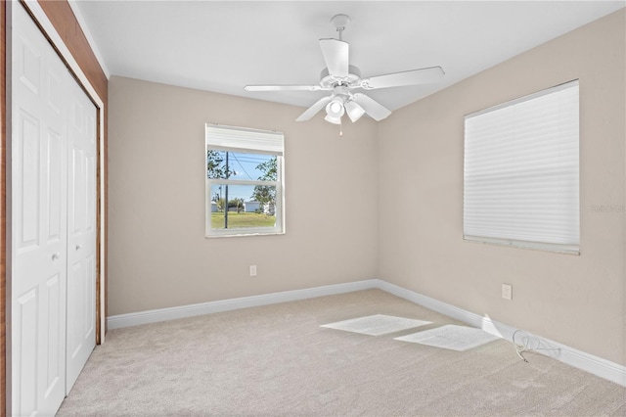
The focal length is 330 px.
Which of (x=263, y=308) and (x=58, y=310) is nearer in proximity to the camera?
(x=58, y=310)

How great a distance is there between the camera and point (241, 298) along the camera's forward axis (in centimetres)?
369

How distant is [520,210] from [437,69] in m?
1.55

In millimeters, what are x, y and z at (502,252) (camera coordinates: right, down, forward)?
(1694, 389, 2912)

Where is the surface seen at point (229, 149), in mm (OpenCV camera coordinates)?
(-945, -668, 3676)

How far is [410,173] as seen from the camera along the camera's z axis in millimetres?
3971

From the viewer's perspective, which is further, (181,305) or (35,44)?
(181,305)

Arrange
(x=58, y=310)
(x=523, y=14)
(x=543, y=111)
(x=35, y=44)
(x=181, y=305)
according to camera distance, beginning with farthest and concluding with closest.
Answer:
1. (x=181, y=305)
2. (x=543, y=111)
3. (x=523, y=14)
4. (x=58, y=310)
5. (x=35, y=44)

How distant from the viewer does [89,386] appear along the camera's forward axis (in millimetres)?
2096

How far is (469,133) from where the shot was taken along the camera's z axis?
3232mm

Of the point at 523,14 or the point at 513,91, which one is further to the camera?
the point at 513,91

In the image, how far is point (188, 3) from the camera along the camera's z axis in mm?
2086

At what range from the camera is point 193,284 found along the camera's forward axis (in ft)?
11.4

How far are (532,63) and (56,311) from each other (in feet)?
12.3

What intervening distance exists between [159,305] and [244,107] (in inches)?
91.2

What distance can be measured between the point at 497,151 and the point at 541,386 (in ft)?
6.22

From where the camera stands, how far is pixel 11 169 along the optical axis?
1265 mm

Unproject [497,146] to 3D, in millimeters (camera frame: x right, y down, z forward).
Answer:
(1685, -568, 2975)

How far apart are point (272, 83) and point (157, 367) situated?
2.73m

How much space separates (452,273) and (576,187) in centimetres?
140

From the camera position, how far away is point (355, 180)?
441 centimetres

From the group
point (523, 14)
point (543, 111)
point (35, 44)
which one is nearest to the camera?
point (35, 44)

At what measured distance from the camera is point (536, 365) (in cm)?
237
